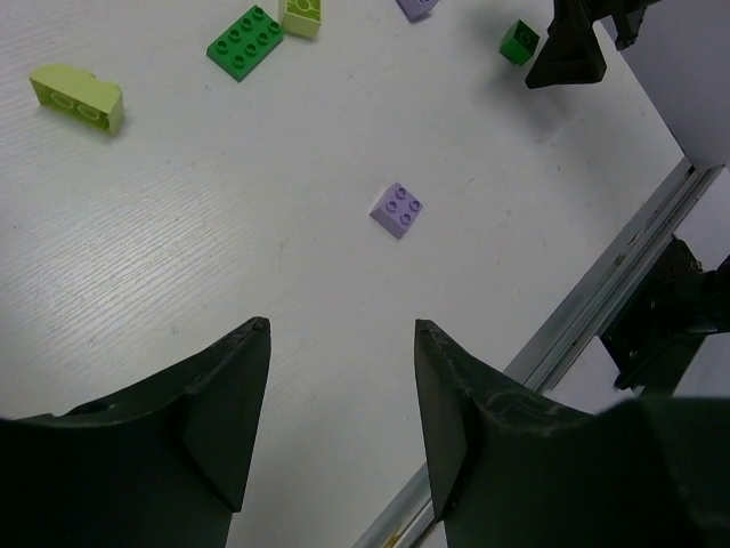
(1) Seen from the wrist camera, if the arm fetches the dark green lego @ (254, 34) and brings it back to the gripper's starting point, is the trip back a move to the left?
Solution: no
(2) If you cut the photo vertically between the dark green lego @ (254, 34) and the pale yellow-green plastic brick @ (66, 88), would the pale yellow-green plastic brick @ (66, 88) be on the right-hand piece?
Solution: no
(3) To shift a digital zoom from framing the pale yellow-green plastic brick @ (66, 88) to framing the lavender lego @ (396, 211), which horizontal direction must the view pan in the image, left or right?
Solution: right
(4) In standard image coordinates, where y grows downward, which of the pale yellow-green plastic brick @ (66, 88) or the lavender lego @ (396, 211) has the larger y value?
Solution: the lavender lego
